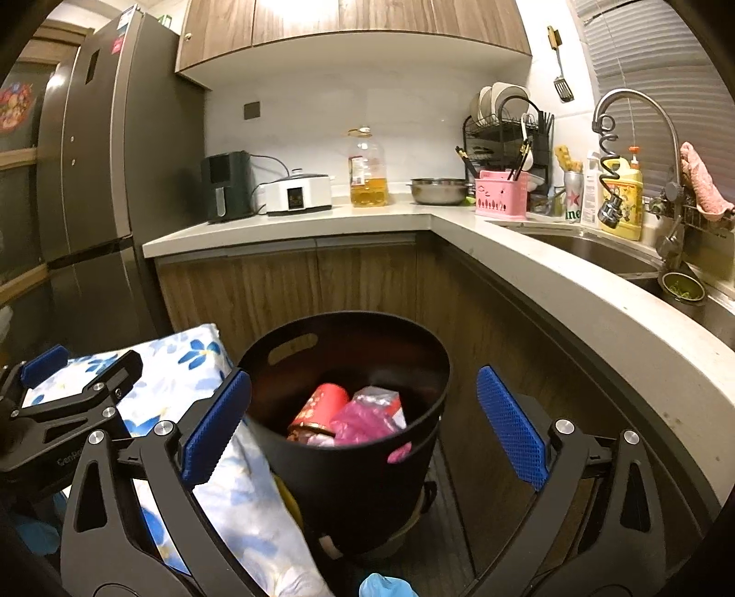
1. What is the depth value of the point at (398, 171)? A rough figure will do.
123 centimetres.
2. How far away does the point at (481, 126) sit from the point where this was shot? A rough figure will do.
97 centimetres.
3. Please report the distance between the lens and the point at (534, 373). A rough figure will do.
32 centimetres.
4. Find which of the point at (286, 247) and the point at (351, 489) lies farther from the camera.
The point at (286, 247).
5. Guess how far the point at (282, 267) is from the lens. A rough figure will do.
81 centimetres.
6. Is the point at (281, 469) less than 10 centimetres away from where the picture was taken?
No.
